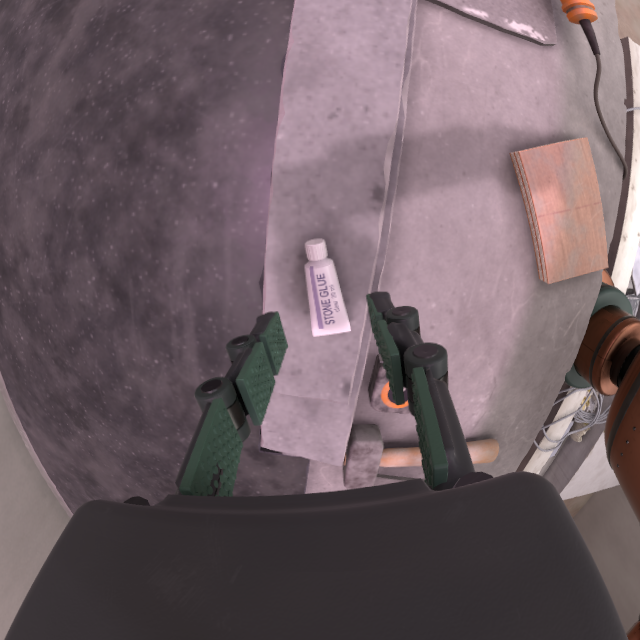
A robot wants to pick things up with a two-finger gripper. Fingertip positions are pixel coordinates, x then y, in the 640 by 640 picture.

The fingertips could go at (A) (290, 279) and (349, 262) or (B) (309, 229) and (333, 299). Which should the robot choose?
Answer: A

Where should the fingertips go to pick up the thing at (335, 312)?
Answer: [[295, 287], [353, 283]]

